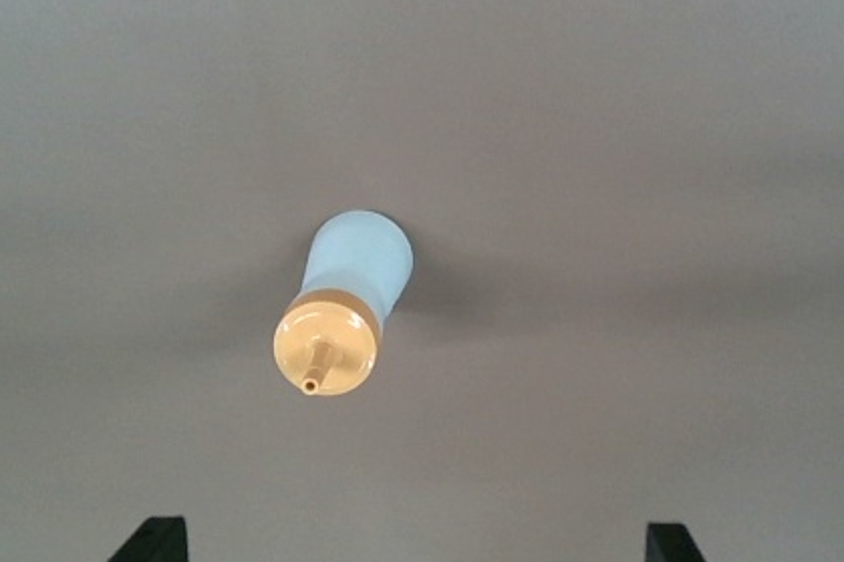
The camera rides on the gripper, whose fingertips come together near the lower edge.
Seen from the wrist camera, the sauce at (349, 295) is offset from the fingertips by 5.1cm to the left.
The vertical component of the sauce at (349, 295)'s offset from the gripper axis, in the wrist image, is 1.1cm up.
